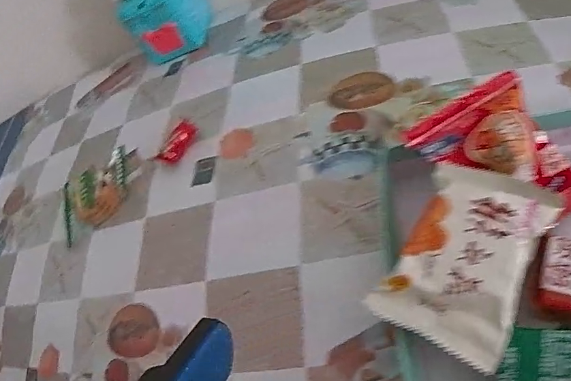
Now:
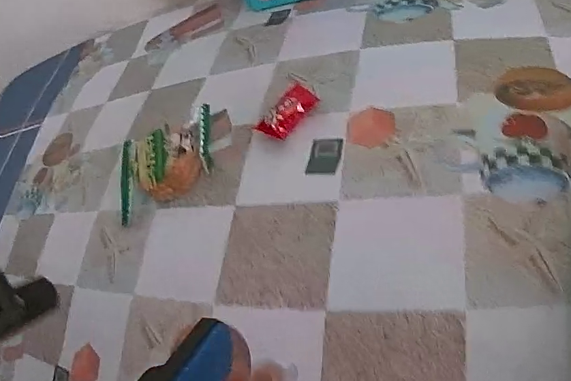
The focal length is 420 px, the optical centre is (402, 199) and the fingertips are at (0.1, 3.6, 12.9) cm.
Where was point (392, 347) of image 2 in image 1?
[251, 300]
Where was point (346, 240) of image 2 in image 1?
[219, 228]
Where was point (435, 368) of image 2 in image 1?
[281, 311]
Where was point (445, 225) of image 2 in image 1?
[286, 206]
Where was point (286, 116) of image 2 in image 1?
[175, 145]
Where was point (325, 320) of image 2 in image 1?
[206, 288]
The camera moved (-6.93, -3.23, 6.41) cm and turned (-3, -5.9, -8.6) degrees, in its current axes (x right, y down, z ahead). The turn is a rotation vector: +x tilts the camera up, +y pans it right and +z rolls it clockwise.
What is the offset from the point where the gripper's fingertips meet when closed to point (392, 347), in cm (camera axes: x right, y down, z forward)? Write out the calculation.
In image 1: (251, 300)
Lens distortion: too large to triangulate
Depth by eye ≈ 18.5 cm
Right of the camera ≈ -0.4 cm
Down from the camera ≈ 6.9 cm
From the fingertips = (right, down, depth) − fingertips = (-0.4, 6.9, 18.5) − (0.1, 3.6, 12.9) = (-0.5, 3.3, 5.6) cm
Would the fingertips close on that exact spot? no
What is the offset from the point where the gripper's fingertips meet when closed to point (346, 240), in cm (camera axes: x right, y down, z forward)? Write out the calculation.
In image 1: (219, 228)
Lens distortion: too large to triangulate
Depth by eye ≈ 21.6 cm
Right of the camera = (x − centre x) × depth ÷ focal length = (346 − 402) × 21.6 ÷ 420 = -2.9 cm
Down from the camera = (y − centre y) × depth ÷ focal length = (240 − 199) × 21.6 ÷ 420 = 2.1 cm
From the fingertips = (right, down, depth) − fingertips = (-2.9, 2.1, 21.6) − (0.1, 3.6, 12.9) = (-3.0, -1.5, 8.7) cm
Would the fingertips close on that exact spot? no
